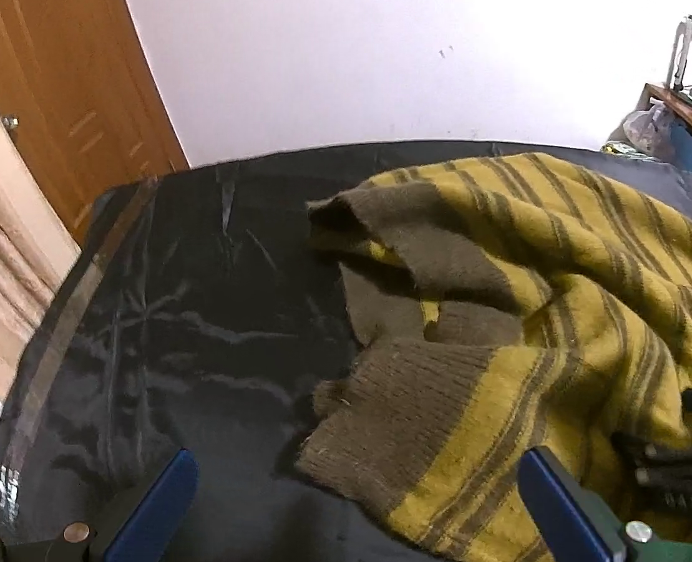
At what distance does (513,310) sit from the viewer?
10.46 inches

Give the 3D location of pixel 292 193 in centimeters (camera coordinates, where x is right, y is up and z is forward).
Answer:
(-6.0, 9.8, 42.0)

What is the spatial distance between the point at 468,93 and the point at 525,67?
0.812ft

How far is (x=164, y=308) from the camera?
0.336m

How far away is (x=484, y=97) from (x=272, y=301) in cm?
130.8

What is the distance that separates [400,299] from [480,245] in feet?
0.248

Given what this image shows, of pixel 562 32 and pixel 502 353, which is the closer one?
pixel 502 353

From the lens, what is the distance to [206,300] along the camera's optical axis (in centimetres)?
33.4

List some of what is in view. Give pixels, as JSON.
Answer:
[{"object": "wooden door", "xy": [52, 57]}]

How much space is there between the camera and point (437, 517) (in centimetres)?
18.2

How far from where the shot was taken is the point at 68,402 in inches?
11.02

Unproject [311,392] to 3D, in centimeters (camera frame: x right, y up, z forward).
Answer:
(-2.5, -7.7, 26.2)

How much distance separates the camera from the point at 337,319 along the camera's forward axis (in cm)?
30.1

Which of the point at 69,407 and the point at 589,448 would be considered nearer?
the point at 589,448

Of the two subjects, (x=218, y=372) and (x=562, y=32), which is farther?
(x=562, y=32)

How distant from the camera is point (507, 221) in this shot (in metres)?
0.261

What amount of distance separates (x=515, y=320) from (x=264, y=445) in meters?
0.200

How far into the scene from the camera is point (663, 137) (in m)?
1.061
